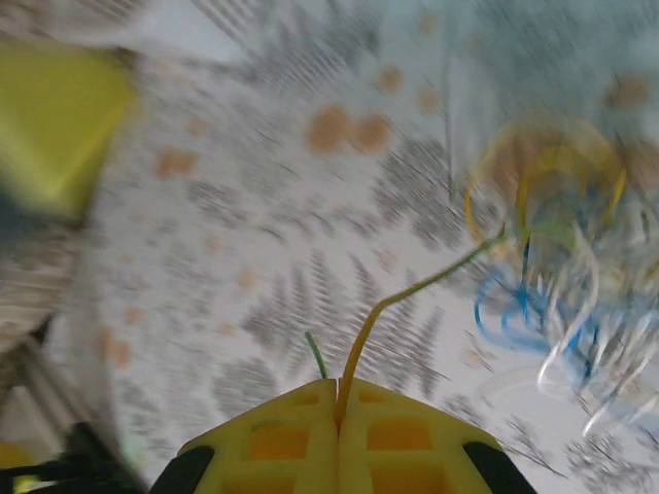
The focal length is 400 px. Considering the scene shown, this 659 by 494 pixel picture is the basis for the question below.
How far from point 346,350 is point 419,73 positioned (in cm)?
18.4

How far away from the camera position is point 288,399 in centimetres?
8.0

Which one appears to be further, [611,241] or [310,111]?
[310,111]

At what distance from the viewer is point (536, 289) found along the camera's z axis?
0.195m

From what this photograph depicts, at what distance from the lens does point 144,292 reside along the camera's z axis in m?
0.400

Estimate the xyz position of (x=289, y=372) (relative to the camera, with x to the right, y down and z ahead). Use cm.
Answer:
(-2.9, 8.5, 27.3)

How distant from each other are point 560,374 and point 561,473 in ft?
0.138

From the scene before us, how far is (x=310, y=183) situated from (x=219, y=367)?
0.160 meters

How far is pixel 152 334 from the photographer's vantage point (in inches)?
14.83

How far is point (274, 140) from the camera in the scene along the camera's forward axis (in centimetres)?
33.2

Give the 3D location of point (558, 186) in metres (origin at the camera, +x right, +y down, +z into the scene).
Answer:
(0.113, -0.030, 0.199)

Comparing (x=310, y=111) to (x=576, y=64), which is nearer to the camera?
(x=576, y=64)

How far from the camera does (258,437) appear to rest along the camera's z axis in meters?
0.071

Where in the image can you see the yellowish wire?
[411,290]

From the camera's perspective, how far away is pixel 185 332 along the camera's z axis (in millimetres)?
348

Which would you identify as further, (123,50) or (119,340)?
(123,50)

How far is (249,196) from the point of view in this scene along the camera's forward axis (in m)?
0.335

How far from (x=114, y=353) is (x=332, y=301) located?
0.276 meters
